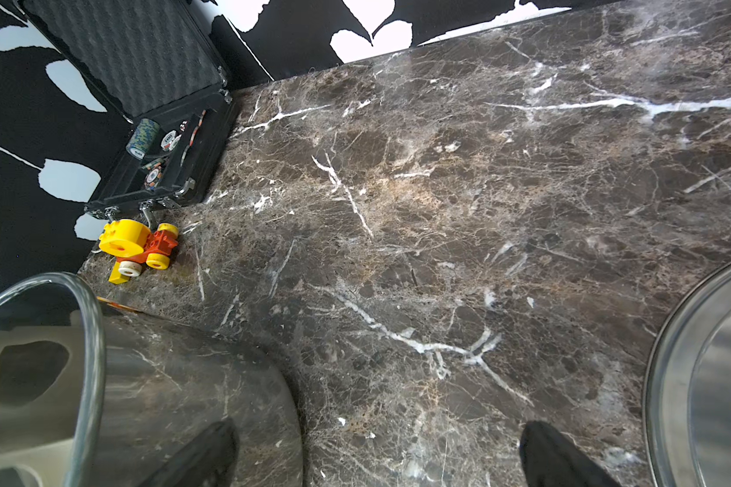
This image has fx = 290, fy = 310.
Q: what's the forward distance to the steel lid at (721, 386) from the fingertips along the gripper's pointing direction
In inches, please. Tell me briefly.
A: About 2.5 inches, forward only.
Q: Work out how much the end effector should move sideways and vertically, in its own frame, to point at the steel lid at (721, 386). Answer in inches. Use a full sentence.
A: It's 8.0 inches to the right and 1.9 inches down in the gripper's frame.
